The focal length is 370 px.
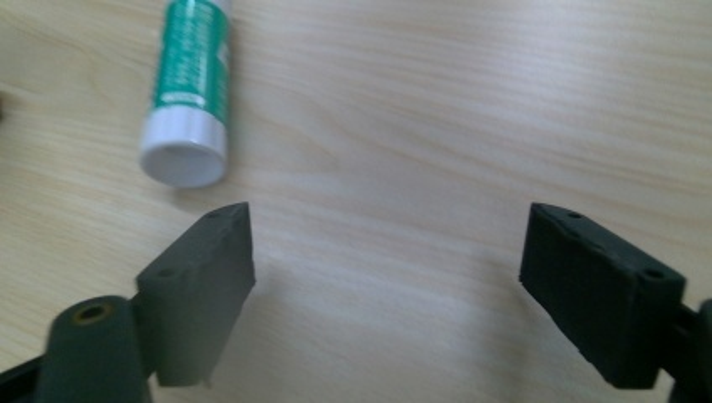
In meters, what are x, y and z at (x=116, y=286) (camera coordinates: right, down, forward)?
(-0.072, 0.025, 0.110)

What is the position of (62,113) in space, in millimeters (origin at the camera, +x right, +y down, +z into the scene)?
(-115, -35, 142)

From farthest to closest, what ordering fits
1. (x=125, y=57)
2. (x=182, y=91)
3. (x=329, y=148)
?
(x=125, y=57) > (x=329, y=148) > (x=182, y=91)

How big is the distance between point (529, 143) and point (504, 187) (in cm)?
2.3

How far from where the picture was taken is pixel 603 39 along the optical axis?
160 millimetres

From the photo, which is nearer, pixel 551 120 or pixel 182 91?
pixel 182 91

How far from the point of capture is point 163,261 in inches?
2.57

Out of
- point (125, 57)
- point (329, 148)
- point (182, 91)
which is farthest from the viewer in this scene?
point (125, 57)

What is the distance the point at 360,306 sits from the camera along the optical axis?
10.7 cm

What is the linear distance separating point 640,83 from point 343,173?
0.421ft

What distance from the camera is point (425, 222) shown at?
120mm

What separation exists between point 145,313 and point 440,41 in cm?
15.3

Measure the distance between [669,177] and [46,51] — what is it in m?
0.255

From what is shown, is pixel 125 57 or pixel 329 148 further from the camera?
pixel 125 57

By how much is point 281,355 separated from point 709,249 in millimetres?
136

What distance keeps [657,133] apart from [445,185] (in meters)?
0.085

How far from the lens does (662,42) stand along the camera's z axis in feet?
0.521

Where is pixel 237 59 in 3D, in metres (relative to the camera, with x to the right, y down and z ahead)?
(-0.050, -0.062, 0.156)

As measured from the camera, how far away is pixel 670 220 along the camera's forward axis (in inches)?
4.69

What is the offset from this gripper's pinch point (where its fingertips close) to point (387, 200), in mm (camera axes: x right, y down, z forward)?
(2, -9, 11)

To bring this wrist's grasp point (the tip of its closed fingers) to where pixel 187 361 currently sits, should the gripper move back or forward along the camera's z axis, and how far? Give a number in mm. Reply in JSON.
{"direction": "back", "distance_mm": 49}

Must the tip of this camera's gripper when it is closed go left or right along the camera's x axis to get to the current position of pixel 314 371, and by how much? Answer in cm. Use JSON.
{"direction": "left", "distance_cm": 2.0}

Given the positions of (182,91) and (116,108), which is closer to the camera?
(182,91)

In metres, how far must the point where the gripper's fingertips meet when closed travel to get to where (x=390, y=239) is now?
0.006

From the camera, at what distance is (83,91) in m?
0.148

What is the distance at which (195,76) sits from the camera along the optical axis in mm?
118

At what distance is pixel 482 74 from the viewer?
15.1 centimetres
